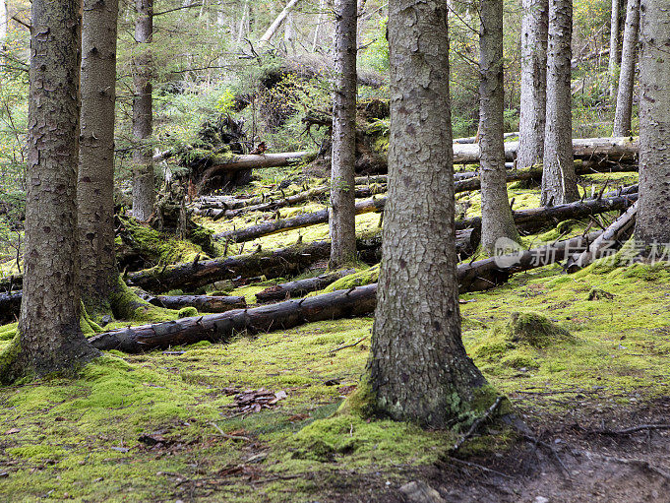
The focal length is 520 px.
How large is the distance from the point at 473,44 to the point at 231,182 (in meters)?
9.35

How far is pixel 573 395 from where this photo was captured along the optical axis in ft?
12.1

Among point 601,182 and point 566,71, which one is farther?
point 601,182

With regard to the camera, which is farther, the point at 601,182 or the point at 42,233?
the point at 601,182

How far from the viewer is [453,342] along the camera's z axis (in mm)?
3112

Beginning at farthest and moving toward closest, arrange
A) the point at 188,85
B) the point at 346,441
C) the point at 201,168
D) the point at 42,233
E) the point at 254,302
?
the point at 188,85
the point at 201,168
the point at 254,302
the point at 42,233
the point at 346,441

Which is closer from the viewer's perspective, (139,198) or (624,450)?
(624,450)

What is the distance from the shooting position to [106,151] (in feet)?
22.0

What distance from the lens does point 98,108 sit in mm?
6714

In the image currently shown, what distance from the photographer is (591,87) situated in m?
23.0

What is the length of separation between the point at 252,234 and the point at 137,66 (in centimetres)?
415

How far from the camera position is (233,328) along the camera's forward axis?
651cm

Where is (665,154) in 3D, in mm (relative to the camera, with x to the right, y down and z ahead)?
(4523, -1333, 7266)

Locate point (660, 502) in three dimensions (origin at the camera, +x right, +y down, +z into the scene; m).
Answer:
(1.50, 1.16, 2.44)

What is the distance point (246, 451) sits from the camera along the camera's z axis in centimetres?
305

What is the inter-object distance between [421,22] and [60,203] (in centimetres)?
329

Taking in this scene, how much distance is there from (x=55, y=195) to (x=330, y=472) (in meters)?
3.35

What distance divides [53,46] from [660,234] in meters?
7.68

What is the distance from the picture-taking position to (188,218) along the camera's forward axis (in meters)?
10.5

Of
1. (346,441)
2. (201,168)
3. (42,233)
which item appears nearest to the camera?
(346,441)

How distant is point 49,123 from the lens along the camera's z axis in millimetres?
4353

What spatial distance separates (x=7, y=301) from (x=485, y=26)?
8.07 m

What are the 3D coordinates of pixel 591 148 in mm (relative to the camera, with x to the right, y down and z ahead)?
(7038, -2833, 14493)
